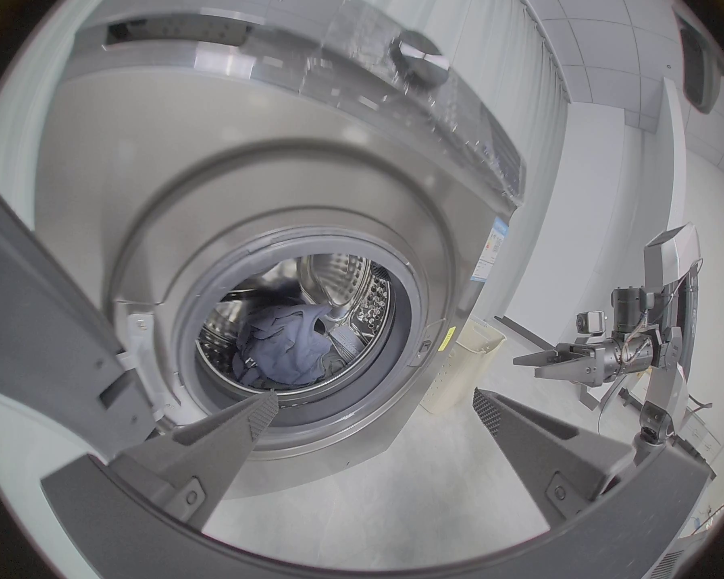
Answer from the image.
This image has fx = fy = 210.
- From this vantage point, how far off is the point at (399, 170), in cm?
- 17.4 centimetres
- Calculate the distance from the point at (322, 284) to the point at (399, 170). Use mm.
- 401 millimetres
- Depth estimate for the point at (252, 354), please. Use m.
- 0.412 metres
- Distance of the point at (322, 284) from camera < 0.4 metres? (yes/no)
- no
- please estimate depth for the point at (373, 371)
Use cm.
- 37.3 centimetres
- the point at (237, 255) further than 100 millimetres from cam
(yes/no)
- yes
